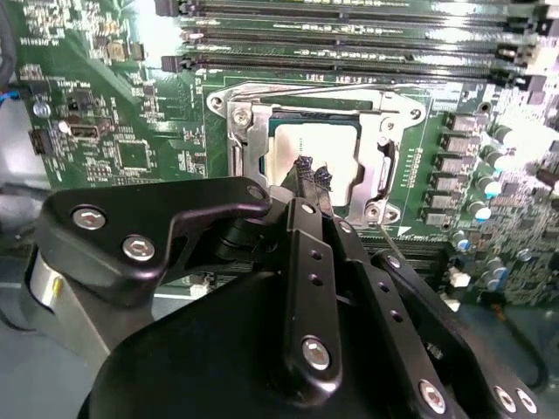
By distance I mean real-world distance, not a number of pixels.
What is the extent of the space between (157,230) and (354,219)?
12.5cm

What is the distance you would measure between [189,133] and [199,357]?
0.437 feet

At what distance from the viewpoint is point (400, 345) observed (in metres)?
0.074

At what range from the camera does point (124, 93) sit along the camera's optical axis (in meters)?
0.165

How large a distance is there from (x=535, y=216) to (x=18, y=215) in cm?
31.3

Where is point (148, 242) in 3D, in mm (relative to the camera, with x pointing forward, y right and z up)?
(73, -27, -7)

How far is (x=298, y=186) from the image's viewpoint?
0.477ft

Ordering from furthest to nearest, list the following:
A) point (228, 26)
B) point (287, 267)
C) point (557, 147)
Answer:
point (557, 147) > point (228, 26) > point (287, 267)

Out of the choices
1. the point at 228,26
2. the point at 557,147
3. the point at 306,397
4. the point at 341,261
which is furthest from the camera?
the point at 557,147

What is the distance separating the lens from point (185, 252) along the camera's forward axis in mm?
97

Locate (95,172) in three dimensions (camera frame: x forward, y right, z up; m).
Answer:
(0.186, -0.099, 0.019)

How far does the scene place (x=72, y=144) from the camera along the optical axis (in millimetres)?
179

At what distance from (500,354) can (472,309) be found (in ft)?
0.109

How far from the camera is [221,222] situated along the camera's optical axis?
106mm

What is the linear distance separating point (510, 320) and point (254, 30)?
209mm

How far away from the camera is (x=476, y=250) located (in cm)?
20.0

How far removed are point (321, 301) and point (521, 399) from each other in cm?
5.3

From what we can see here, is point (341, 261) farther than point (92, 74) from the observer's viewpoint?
No

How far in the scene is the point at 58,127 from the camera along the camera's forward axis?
0.175m

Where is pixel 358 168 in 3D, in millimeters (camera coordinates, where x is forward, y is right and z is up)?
(169, 39, 19)

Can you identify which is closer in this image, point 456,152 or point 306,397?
point 306,397

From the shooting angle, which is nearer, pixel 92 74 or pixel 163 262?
pixel 163 262

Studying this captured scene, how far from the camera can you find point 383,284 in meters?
0.096
